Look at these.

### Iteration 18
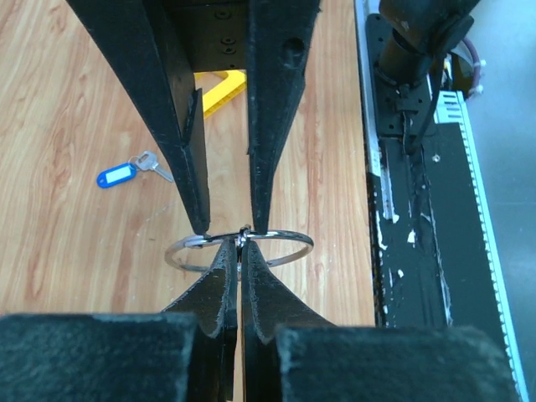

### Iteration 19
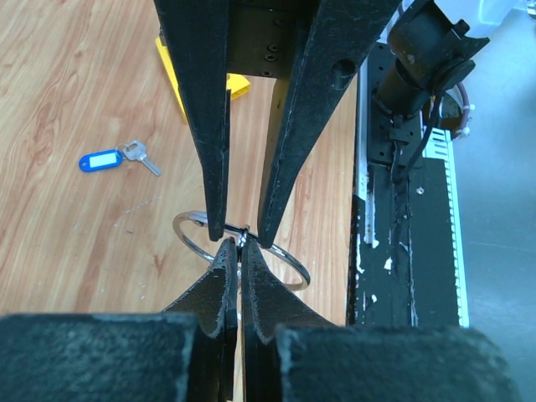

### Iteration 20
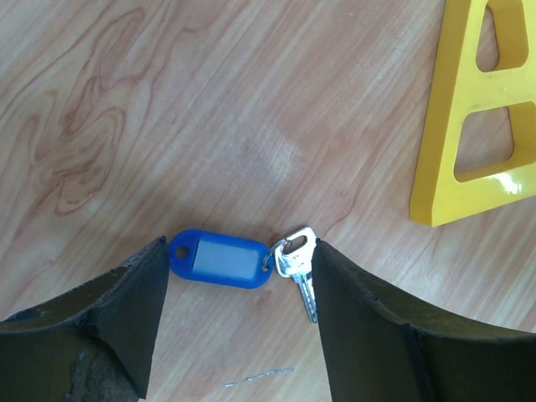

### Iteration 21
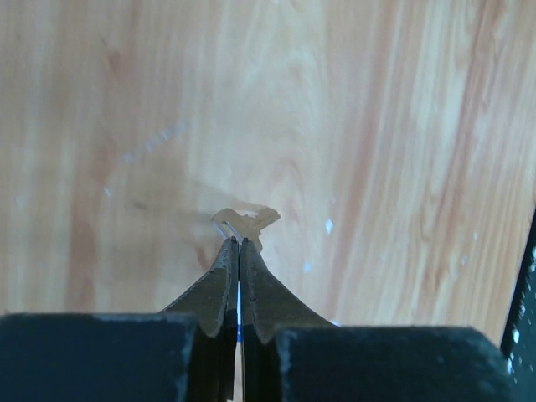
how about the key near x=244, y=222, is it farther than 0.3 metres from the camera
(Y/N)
N
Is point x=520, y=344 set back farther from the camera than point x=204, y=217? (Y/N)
Y
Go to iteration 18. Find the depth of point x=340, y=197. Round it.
The distance between the lens and point x=340, y=197 is 0.42 metres.
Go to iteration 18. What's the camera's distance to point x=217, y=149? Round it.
The photo places point x=217, y=149 at a depth of 0.44 metres.
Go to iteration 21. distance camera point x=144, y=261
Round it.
The depth of point x=144, y=261 is 0.18 metres.
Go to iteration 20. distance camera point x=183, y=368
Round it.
By my estimate, point x=183, y=368 is 0.17 metres from the camera.
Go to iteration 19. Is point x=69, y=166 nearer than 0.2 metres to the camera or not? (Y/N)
N
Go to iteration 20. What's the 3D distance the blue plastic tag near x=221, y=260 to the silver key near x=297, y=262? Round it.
Taking depth into account, the blue plastic tag near x=221, y=260 and the silver key near x=297, y=262 are 0.04 metres apart.
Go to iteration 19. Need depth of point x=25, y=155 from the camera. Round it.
Point x=25, y=155 sits 0.38 metres from the camera.
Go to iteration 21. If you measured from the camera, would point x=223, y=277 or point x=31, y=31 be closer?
Weighing point x=223, y=277 against point x=31, y=31 for camera distance, the nearer is point x=223, y=277.
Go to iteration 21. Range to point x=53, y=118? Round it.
The camera is separated from point x=53, y=118 by 0.16 metres.
